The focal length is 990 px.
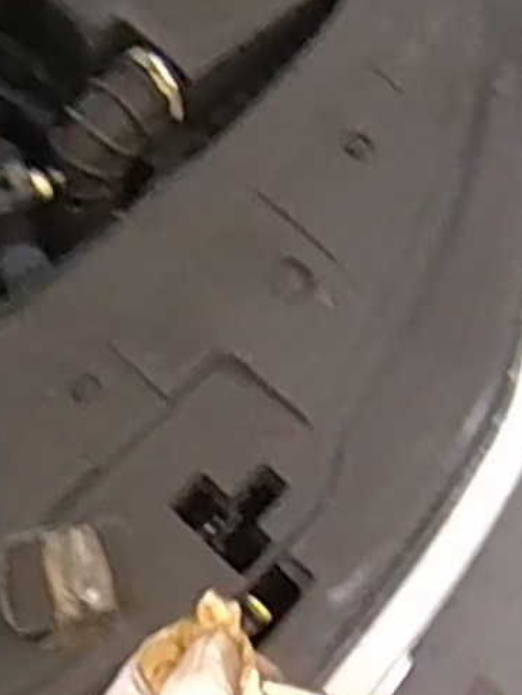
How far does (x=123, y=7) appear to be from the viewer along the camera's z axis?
95.6 centimetres

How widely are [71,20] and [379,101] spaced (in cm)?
31.0

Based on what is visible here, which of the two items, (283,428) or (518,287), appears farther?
(518,287)

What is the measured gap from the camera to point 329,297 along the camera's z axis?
2.835 feet

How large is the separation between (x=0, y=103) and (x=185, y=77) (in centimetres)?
19.4

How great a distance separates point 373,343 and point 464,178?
21.1 centimetres

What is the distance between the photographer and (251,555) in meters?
0.774

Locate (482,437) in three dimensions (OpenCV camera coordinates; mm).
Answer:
(196, 78, 868)

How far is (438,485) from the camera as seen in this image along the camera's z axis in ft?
2.770

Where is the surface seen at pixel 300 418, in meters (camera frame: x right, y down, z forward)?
(0.033, 0.058, 0.821)

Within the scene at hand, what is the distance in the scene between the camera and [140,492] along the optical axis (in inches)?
30.20

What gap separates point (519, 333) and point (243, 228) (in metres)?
0.274

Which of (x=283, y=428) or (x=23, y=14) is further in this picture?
(x=23, y=14)

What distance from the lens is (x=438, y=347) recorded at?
88.6cm

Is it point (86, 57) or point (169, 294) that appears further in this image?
point (86, 57)

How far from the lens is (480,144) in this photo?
3.231 feet

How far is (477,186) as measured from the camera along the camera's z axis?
0.964 m

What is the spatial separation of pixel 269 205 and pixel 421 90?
0.770 ft

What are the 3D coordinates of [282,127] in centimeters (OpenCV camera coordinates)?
(2.1, -20.8, 93.4)

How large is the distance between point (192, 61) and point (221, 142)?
0.331 ft

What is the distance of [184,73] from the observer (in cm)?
95.0
